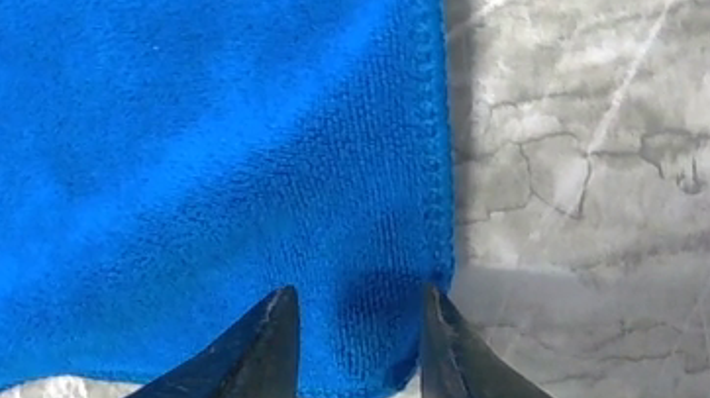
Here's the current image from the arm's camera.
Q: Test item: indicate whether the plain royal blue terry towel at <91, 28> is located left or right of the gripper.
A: left
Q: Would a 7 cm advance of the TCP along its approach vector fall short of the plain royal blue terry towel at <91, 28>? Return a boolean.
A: false
